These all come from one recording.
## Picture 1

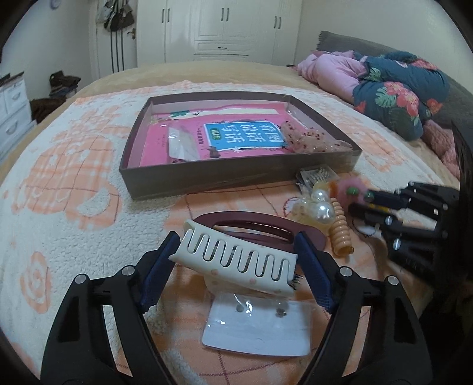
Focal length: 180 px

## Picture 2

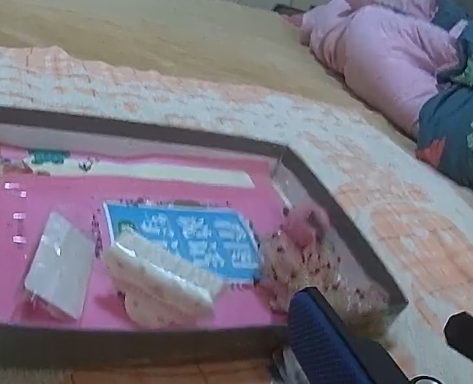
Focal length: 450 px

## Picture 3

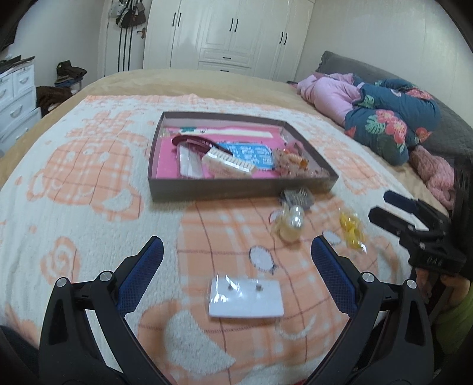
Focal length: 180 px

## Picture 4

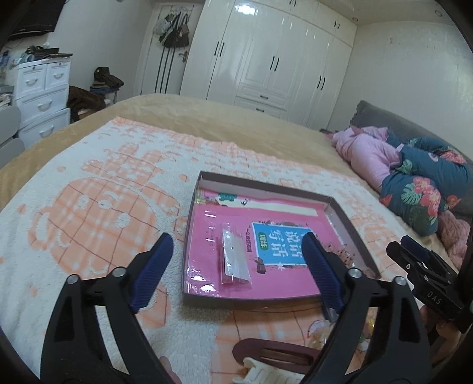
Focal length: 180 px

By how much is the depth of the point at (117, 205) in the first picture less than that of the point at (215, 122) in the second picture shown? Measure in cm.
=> 39.2
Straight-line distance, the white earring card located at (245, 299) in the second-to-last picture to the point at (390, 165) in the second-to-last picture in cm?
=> 80.8
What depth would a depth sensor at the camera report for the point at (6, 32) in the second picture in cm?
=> 59.4
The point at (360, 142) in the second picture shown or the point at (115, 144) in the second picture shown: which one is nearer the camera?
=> point at (115, 144) in the second picture shown
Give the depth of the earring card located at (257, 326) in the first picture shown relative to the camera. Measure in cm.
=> 8.5
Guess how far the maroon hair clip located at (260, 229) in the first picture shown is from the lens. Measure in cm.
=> 12.9
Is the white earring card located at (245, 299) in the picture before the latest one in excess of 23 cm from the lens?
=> no
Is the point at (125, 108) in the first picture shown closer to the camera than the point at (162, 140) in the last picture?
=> yes
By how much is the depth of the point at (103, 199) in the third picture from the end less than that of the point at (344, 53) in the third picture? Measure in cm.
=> 116.0
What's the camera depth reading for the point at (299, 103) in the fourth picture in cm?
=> 245.6
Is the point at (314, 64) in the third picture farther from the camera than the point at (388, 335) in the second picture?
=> yes
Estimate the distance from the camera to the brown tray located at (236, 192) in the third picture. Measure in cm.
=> 24.3
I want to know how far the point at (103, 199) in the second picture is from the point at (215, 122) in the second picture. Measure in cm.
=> 23.4
